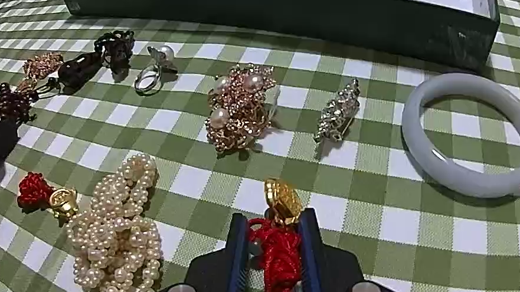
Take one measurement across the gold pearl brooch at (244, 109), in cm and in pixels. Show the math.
True size ≈ 3.0 cm
Edge pixels: (210, 106), (273, 113)
Size in the image = sqrt((273 - 210)^2 + (113 - 106)^2) = 63 px
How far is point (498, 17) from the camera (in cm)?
14.8
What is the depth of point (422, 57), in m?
0.181
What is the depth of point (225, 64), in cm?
19.7
